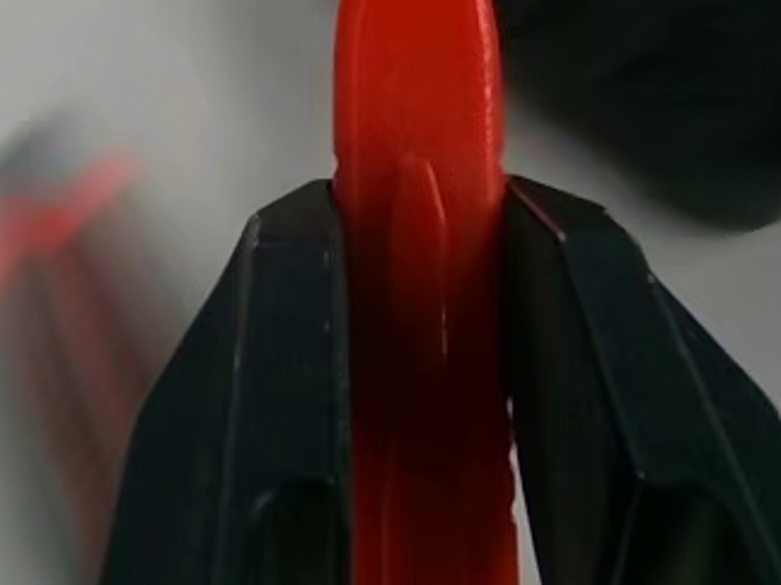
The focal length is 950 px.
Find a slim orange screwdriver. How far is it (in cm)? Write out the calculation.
Pixel: (417, 187)
Edge pixels: (338, 154), (502, 149)
Size in pixels = √((502 - 338)² + (154 - 149)²) = 164 px
True size ≈ 1.5 cm
Depth = focal length × true size / size in pixels = 950 × 1.5 / 164 = 8.7 cm
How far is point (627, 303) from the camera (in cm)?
6.9
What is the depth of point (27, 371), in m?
0.176
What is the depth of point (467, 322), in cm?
8.5
